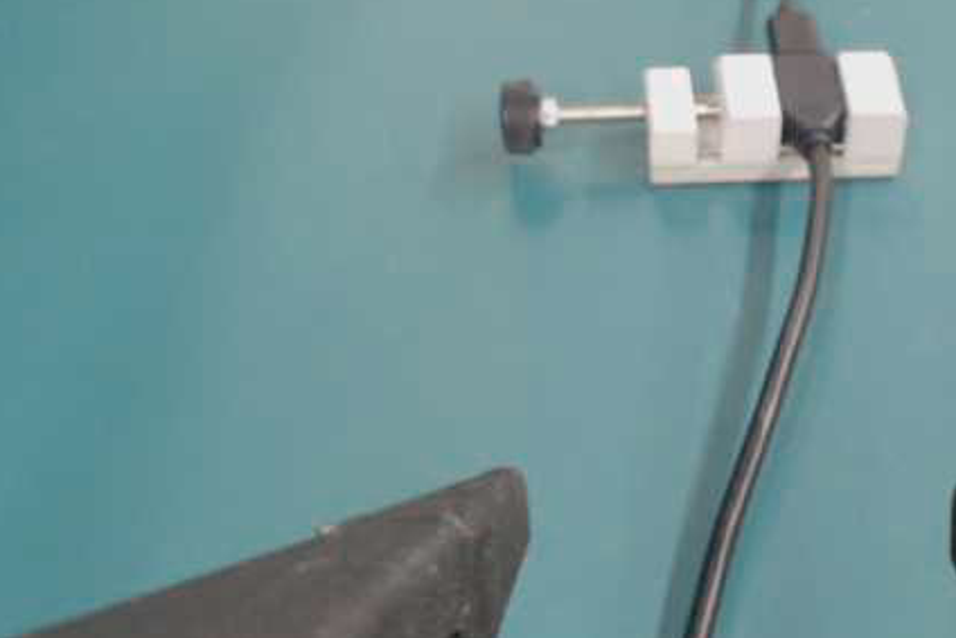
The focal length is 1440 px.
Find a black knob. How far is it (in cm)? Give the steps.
Location: (519, 102)
Opposite edges: (521, 80), (521, 152)
Size in the image = 152 - 80 = 72 px
Actual size ≈ 1.8 cm
Depth = focal length × actual size / size in the image = 1440 × 1.8 / 72 = 36.0 cm
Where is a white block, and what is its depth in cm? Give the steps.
Location: (749, 113)
Opposite edges: (746, 56), (752, 164)
Size in the image = √((752 - 746)² + (164 - 56)²) = 108 px
Actual size ≈ 2.6 cm
Depth = focal length × actual size / size in the image = 1440 × 2.6 / 108 = 34.7 cm
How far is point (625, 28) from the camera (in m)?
0.386
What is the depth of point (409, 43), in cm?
38.1
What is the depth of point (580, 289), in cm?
33.7
